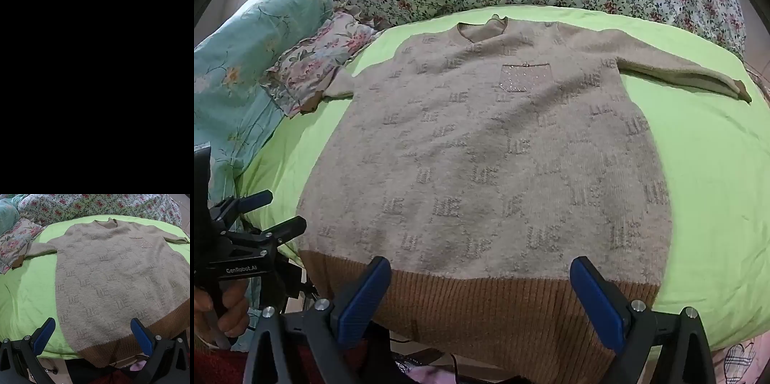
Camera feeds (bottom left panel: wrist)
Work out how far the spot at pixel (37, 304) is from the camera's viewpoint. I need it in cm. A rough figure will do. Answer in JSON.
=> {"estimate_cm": 21}
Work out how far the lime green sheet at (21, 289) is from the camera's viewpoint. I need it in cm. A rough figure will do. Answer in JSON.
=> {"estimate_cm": 24}
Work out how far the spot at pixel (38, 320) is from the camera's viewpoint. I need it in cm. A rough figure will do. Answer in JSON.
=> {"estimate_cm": 19}
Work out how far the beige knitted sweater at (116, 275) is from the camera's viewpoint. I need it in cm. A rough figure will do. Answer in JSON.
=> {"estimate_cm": 20}
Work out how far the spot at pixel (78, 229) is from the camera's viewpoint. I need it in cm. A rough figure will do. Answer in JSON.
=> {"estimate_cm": 34}
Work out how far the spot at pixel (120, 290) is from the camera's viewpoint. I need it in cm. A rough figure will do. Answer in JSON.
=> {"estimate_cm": 18}
